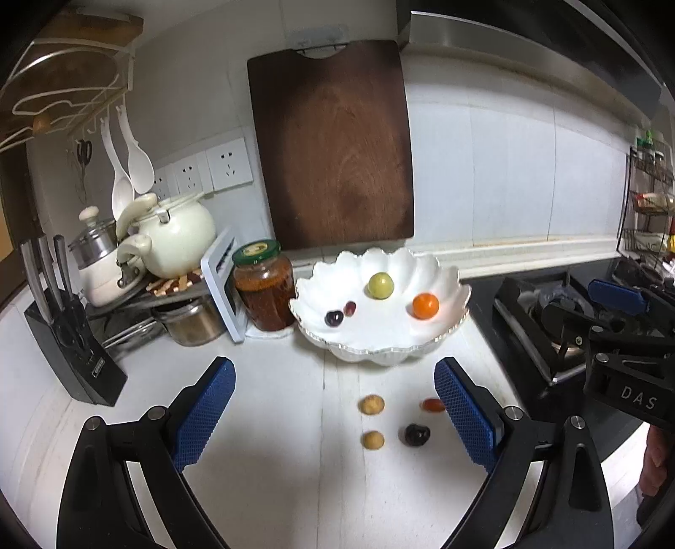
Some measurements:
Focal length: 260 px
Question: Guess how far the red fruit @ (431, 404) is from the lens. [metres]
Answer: 0.274

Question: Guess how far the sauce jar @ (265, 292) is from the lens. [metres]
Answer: 0.396

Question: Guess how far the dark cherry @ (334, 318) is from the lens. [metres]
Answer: 0.420

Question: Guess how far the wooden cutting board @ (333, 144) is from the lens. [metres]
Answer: 0.396

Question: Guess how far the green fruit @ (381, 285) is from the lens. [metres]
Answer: 0.457

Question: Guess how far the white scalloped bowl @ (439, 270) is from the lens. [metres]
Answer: 0.446

